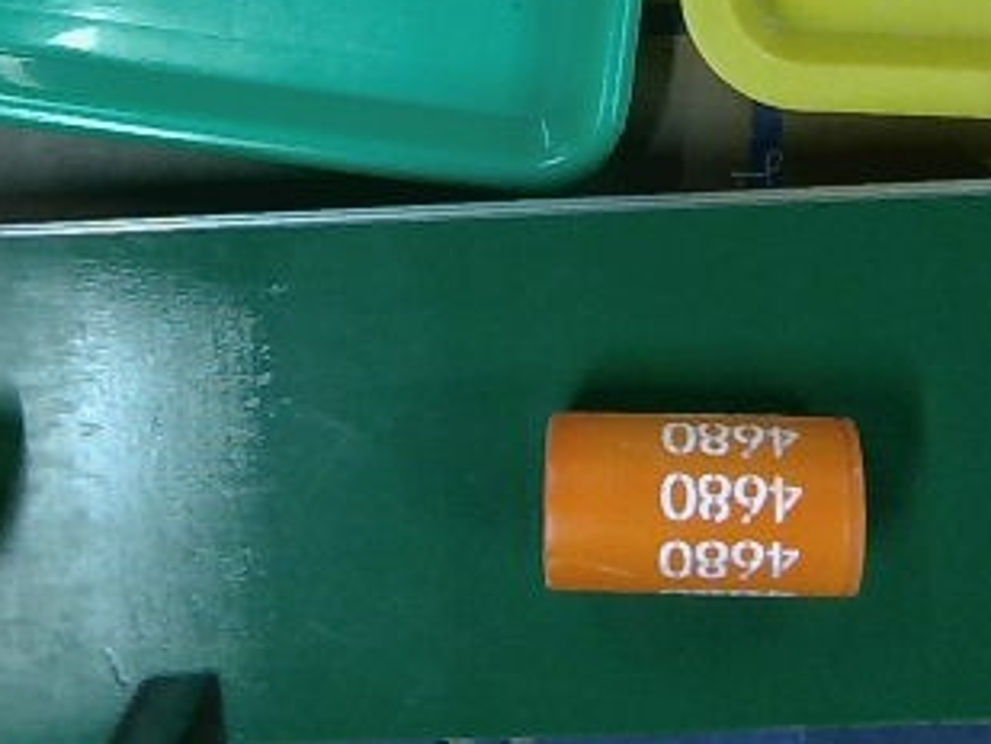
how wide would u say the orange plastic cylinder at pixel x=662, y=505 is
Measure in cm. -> 4.5 centimetres.
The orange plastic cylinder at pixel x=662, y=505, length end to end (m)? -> 0.082 metres.
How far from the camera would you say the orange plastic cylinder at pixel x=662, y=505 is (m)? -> 0.383 metres.
